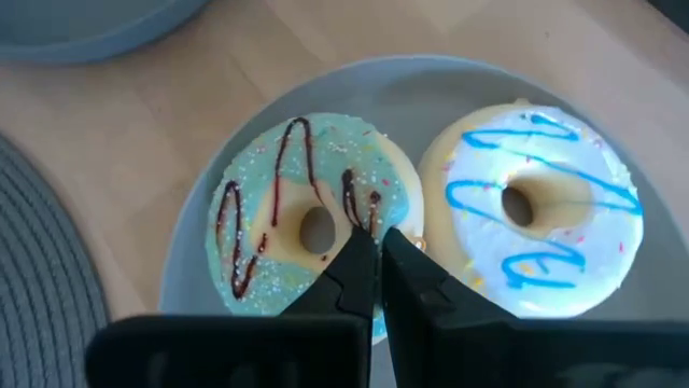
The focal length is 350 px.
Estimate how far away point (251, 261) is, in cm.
11.6
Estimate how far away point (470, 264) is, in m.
0.12
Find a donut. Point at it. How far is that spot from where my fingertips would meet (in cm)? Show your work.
Where the fingertips would meet: pixel (380, 253), depth: about 10.9 cm
Donut: pixel (546, 264), depth: about 11.6 cm
Ahead = object depth - fingertip depth = 11.6 - 10.9 = 0.7 cm
Right of the fingertips: about 5.6 cm
Down from the fingertips: about 0.5 cm
Total distance = sqrt(ahead^2 + right^2 + down^2) = sqrt(0.7^2 + 5.6^2 + 0.5^2) = 5.7 cm
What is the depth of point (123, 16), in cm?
17.5
